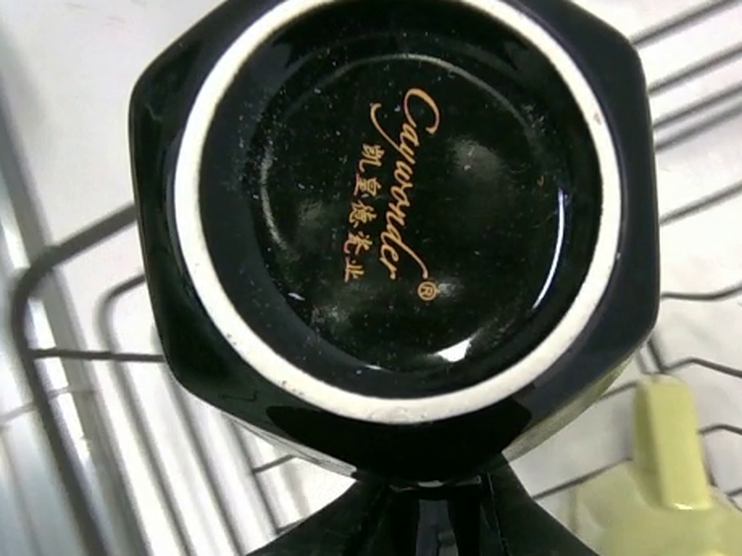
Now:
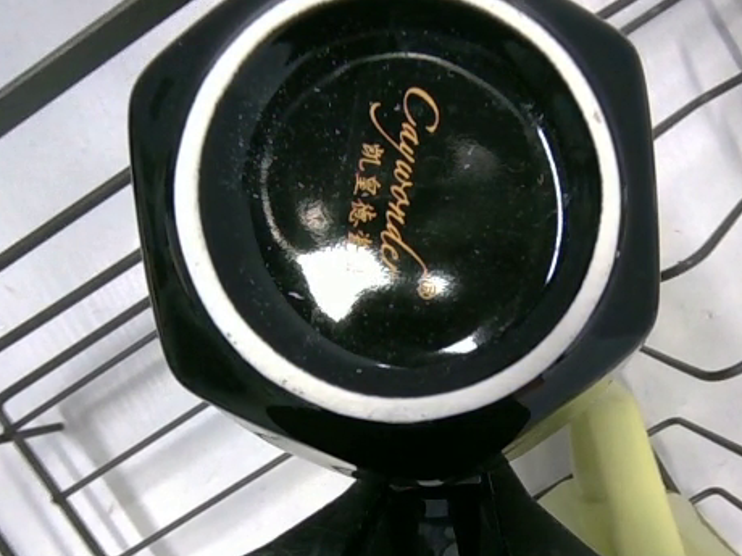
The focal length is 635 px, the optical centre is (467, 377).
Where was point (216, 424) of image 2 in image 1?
hidden
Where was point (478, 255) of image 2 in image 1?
moved
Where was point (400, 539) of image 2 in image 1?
on the gripper
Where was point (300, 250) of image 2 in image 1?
moved
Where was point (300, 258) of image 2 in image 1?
moved
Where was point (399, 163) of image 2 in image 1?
moved
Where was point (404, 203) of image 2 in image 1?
moved
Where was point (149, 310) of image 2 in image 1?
hidden
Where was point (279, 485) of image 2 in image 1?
hidden
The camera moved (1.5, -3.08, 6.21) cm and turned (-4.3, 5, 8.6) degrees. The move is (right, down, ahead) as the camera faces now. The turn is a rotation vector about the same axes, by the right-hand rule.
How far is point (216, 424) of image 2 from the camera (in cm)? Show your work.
In image 1: hidden, so can't triangulate
Depth by eye ≈ 24.4 cm
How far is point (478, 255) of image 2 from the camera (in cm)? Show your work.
In image 1: it moved, so can't triangulate
Depth by eye ≈ 7.4 cm
